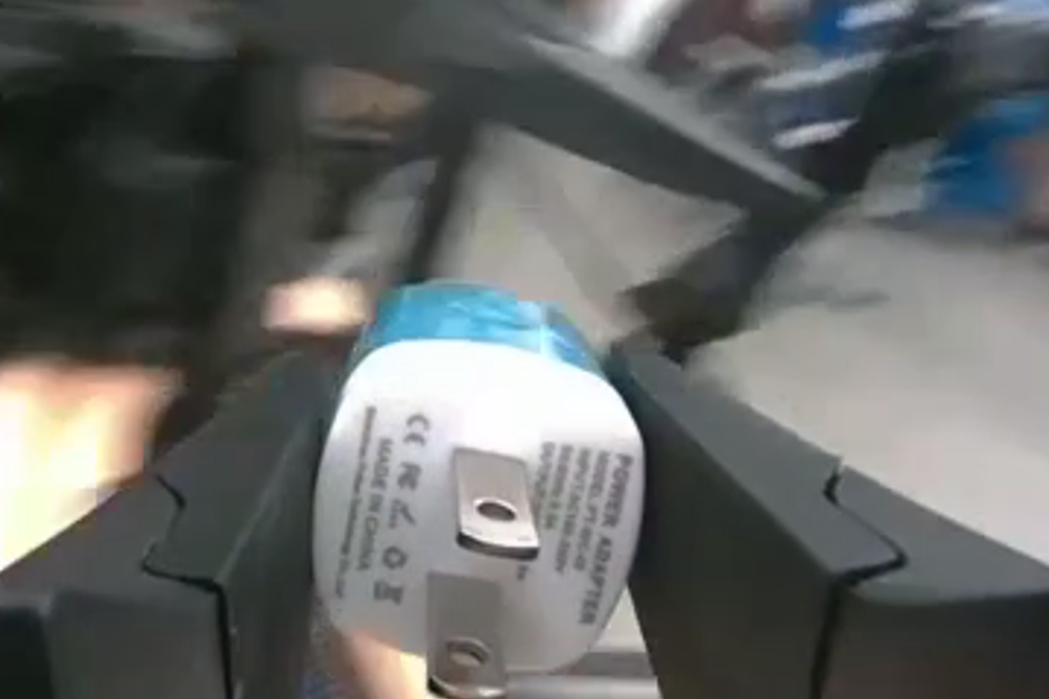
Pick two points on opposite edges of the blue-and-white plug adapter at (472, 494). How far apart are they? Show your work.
True span: about 2.9 cm
Edges: (325, 458), (634, 535)
Apparent span = sqrt((634 - 325)^2 + (535 - 458)^2) = 318 px
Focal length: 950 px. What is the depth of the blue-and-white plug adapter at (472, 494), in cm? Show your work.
Depth = focal length * true span / apparent span = 950 * 2.9 / 318 = 8.7 cm
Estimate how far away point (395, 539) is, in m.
0.09
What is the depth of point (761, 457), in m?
0.08
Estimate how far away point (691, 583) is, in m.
0.08
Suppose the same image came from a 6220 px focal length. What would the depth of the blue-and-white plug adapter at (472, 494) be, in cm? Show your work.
Depth = focal length * true span / apparent span = 6220 * 2.9 / 318 = 56.7 cm
